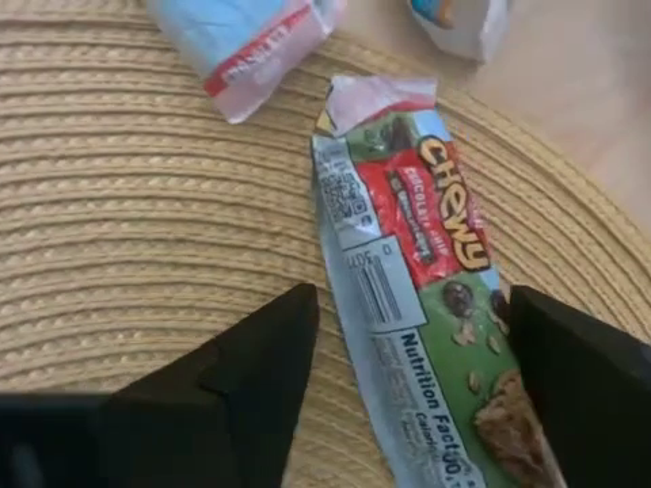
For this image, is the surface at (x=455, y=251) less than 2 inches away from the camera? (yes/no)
No
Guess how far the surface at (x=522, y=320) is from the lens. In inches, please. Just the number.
3.6
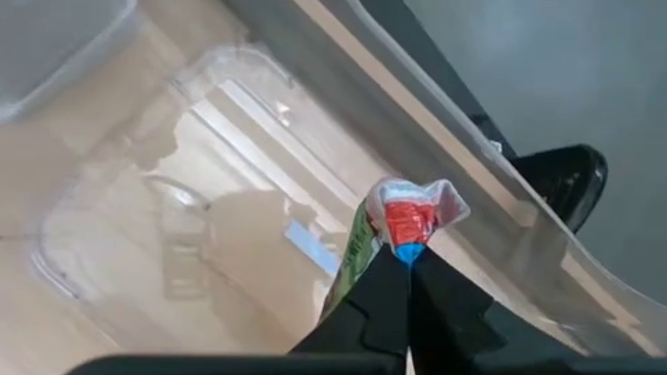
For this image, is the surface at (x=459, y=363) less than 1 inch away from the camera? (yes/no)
No
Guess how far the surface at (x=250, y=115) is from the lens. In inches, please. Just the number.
8.6
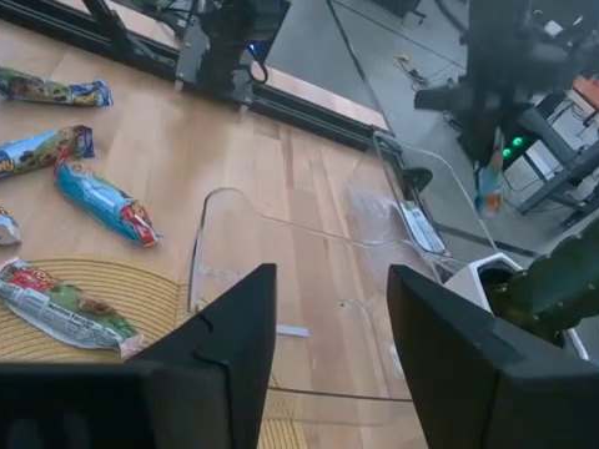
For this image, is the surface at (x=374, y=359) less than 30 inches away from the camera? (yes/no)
Yes
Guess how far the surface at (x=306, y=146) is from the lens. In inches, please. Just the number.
27.0
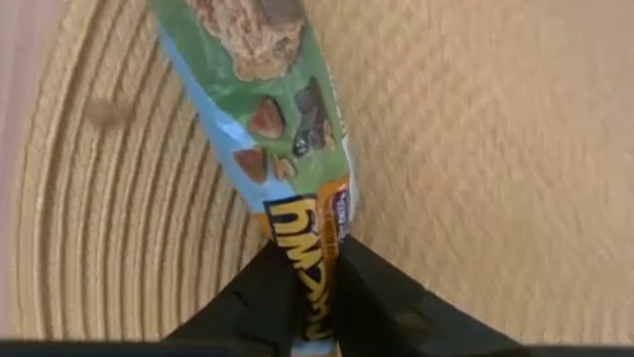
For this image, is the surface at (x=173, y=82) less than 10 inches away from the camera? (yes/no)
Yes
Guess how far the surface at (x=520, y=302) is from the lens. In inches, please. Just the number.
4.8
